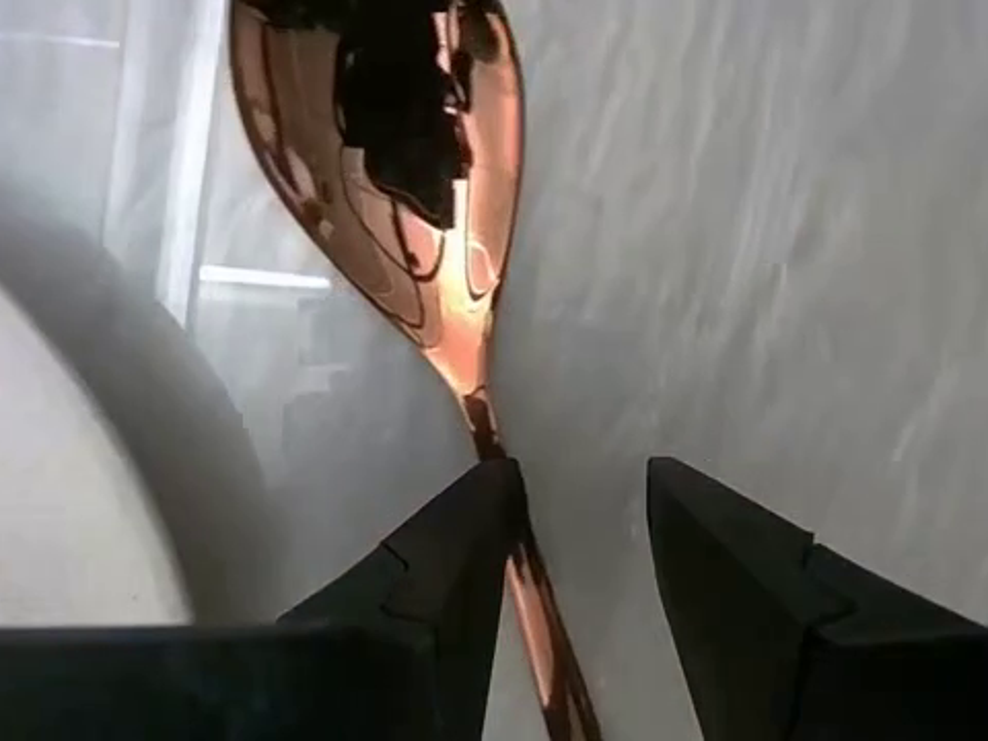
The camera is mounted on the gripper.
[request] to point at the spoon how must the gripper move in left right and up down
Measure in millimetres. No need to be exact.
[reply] left 29, then up 62
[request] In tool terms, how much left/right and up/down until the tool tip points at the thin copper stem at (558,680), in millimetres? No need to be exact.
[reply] left 2, then down 29
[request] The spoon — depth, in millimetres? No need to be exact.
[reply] 90
